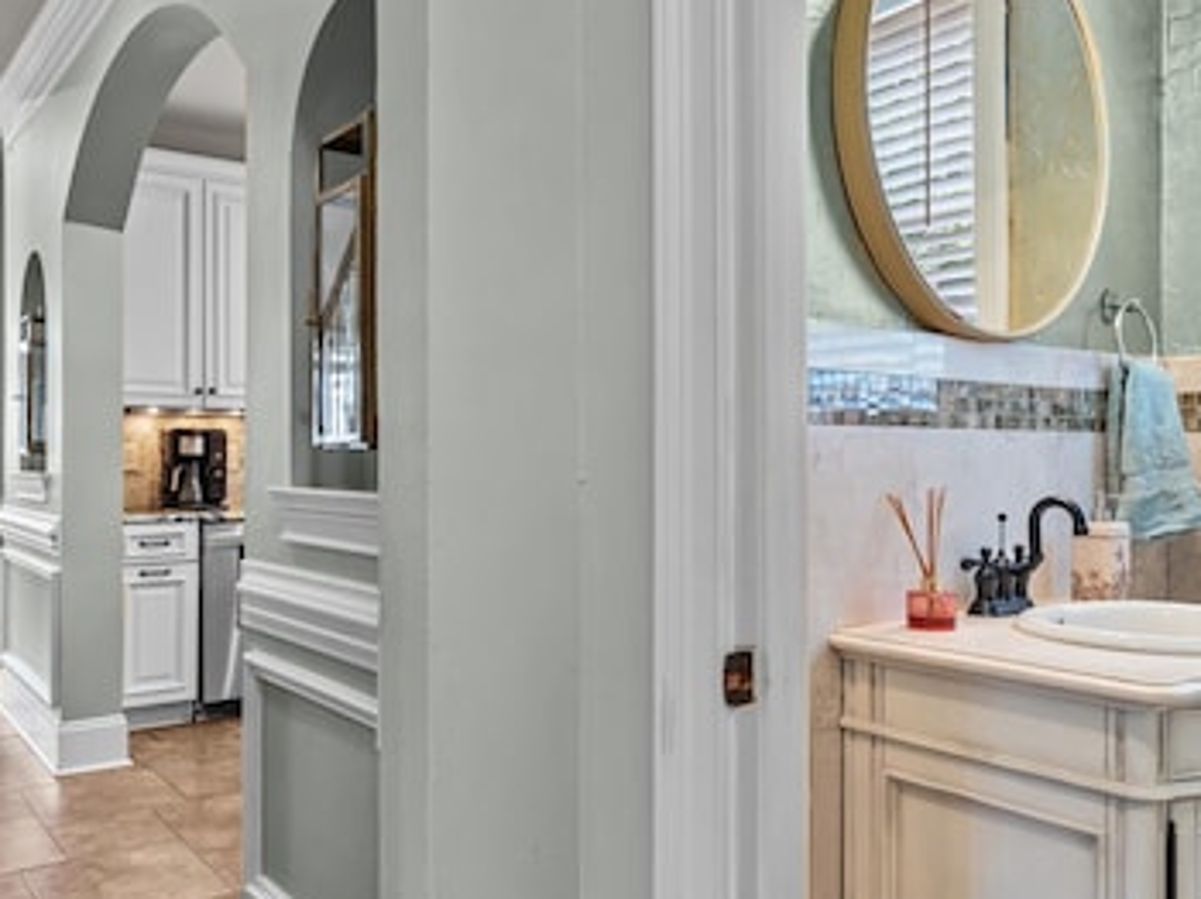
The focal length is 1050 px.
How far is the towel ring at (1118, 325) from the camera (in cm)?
219.5
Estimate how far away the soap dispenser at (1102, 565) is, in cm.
198.8
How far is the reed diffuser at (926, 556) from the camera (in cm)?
174.9
